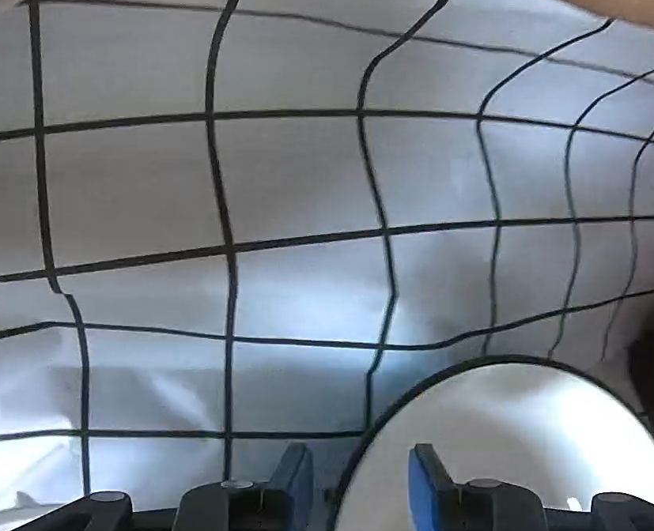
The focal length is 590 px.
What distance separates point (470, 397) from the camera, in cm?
18.4 centimeters

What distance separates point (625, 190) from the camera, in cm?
24.4 centimeters

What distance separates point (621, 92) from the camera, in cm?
19.5 centimeters

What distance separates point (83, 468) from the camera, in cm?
17.8 centimeters

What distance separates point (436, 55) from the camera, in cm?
16.1 centimeters

